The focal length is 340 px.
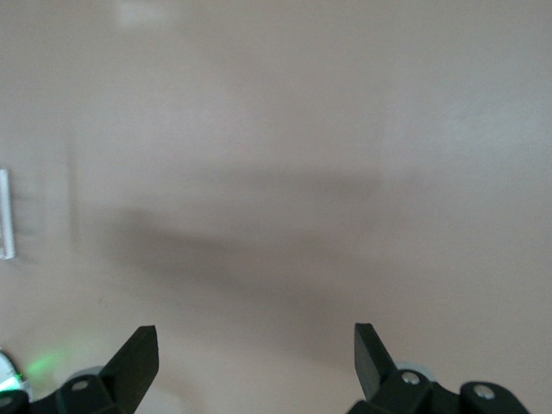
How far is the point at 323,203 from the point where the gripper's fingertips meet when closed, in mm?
394

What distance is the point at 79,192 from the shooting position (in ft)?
2.449

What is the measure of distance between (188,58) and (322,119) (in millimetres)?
273

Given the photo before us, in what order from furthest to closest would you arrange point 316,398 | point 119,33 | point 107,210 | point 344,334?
point 107,210 > point 119,33 > point 316,398 > point 344,334

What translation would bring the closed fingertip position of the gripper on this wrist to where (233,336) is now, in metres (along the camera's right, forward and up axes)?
(-0.077, 0.484, -0.190)

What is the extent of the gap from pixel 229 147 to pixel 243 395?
486 mm

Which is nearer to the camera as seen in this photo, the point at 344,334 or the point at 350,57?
the point at 350,57

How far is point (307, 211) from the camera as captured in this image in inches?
21.83

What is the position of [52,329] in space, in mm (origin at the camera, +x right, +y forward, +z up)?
(-591, 864, -316)

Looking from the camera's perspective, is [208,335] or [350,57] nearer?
[350,57]

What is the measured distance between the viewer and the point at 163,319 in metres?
0.711

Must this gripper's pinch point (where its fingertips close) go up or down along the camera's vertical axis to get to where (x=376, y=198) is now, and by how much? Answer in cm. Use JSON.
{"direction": "up", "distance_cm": 7.4}

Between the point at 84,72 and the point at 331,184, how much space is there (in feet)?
1.857

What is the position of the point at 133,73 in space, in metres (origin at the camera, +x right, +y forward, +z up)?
(-0.281, 0.642, 0.261)

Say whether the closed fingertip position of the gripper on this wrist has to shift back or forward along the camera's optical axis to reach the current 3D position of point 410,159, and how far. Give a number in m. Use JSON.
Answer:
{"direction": "forward", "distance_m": 0.320}

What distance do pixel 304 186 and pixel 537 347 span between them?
1.318 ft

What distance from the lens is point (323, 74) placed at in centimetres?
51.1

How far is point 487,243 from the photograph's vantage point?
0.463m

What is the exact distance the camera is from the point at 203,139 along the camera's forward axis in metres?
0.608

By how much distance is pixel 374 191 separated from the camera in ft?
1.671

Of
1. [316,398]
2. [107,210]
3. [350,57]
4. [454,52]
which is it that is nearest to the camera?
[454,52]

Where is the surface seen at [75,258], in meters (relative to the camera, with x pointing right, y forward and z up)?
(-0.482, 0.787, -0.119)

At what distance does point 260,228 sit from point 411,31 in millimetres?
380

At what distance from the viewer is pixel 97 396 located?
0.323 feet

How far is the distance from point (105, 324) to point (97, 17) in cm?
66.7

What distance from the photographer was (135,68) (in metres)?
0.639
